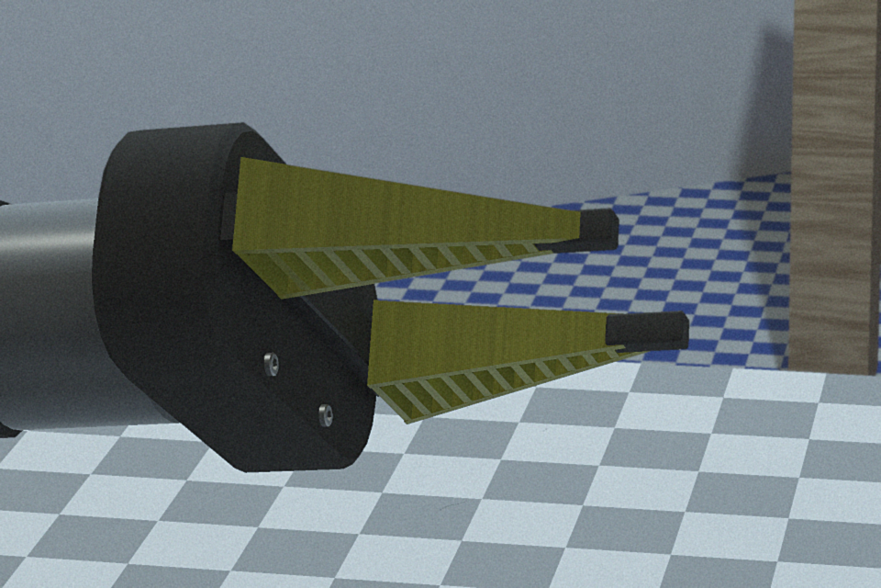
Depth of point (x=276, y=209) from the viewer? Reply in plain English.
Its depth is about 2.1 ft.

how far away is point (x=605, y=437) from the camera in this shot
Reply in plain English.
Roughly 3.3 ft.

Which one is deeper in the image, point (x=619, y=193) or point (x=378, y=498)? Reply in plain English.
The farther one is point (x=619, y=193).

